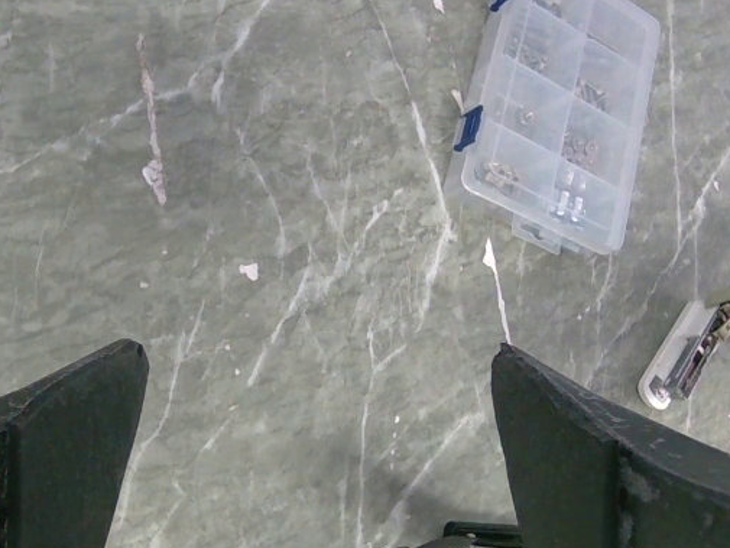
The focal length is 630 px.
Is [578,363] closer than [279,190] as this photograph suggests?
No

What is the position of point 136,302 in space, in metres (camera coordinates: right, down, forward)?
(-0.131, 0.017, 0.354)

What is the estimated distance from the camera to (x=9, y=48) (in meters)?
0.343

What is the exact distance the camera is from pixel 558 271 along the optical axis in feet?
1.592

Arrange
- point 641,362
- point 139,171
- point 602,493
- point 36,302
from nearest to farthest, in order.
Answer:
point 602,493, point 36,302, point 139,171, point 641,362

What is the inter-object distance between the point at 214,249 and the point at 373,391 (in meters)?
0.137

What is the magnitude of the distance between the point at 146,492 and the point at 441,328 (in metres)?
0.215

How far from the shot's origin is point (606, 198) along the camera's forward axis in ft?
1.518

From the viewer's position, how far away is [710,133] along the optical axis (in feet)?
1.905

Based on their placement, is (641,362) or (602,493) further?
(641,362)

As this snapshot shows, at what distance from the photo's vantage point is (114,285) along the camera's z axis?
0.350 meters

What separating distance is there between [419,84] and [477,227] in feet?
0.367

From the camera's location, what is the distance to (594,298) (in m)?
0.496

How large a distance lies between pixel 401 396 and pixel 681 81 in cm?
39.8

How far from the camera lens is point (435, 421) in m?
0.424

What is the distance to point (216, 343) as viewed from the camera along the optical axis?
370 millimetres

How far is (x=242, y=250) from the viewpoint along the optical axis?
0.384 meters

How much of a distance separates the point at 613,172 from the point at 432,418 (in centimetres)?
22.6

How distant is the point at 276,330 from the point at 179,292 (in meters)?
0.063

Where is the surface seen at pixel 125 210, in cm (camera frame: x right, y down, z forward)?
(-14.0, -3.7, 35.8)

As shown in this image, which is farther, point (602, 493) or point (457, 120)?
point (457, 120)

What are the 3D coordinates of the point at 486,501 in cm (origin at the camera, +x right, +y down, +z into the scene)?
(8.4, 15.7, 43.2)

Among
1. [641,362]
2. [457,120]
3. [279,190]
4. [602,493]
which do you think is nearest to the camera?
[602,493]
